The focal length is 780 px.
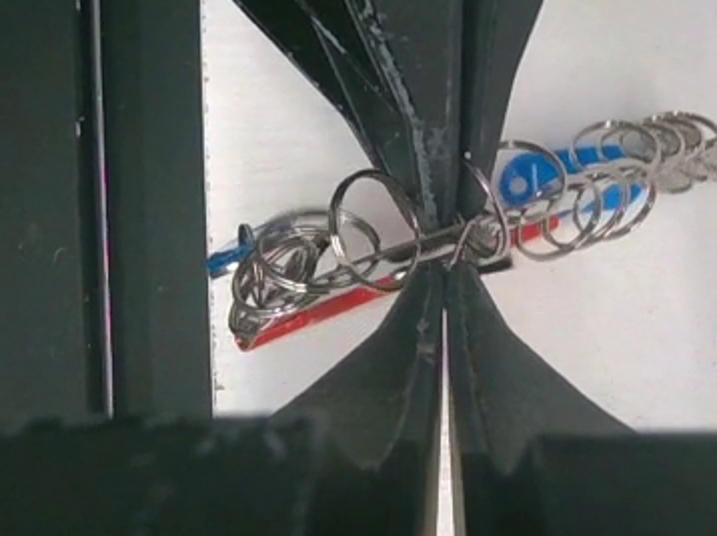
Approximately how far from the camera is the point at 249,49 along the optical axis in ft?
0.854

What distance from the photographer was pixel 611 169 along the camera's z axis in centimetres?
24.6

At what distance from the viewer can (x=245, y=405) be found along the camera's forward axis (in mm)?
271

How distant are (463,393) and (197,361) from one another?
0.193 metres

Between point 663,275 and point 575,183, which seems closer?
point 575,183

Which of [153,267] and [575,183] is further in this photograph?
[153,267]

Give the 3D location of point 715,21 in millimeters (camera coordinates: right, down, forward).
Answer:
(126, -87, 256)

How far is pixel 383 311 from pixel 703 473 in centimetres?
23.6

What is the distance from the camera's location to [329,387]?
0.092 metres

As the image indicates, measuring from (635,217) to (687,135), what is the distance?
0.033 metres

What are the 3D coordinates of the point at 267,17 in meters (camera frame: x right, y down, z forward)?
(-0.017, -0.047, 0.145)

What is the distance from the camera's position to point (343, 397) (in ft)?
0.288

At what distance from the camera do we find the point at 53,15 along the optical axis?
0.258m

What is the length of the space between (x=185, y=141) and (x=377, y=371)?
186 millimetres

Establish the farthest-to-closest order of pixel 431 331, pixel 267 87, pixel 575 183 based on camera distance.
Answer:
pixel 267 87 → pixel 575 183 → pixel 431 331

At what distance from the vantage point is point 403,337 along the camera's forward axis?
0.107 m

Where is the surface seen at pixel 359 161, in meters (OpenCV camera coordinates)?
(0.001, -0.036, 0.262)

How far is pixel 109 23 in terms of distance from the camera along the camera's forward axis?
259 millimetres

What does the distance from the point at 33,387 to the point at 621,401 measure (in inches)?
7.71

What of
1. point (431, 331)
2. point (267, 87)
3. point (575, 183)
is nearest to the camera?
point (431, 331)

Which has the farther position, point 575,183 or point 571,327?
point 571,327

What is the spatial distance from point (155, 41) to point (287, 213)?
71mm

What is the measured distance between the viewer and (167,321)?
0.881 ft
